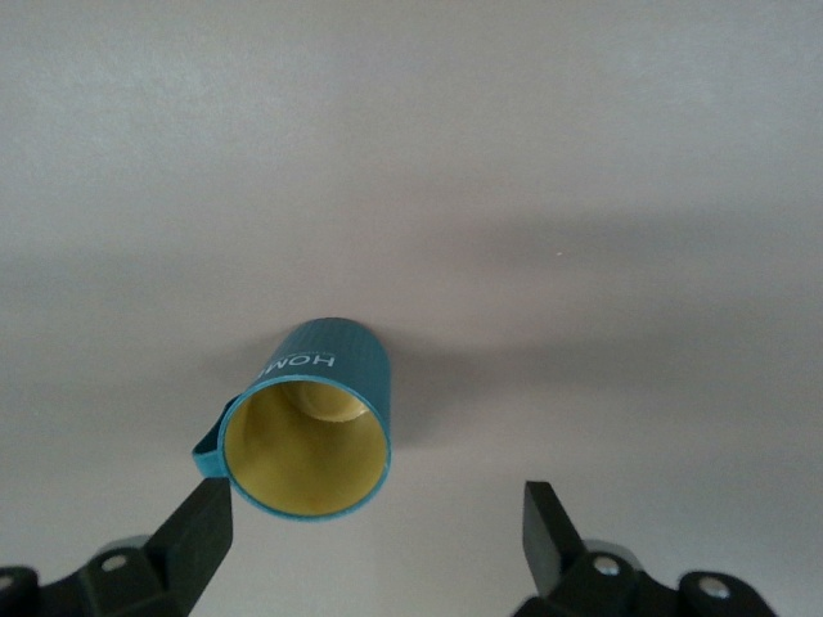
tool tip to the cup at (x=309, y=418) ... 18cm
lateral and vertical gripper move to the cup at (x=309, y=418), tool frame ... left: 6cm, then down: 3cm
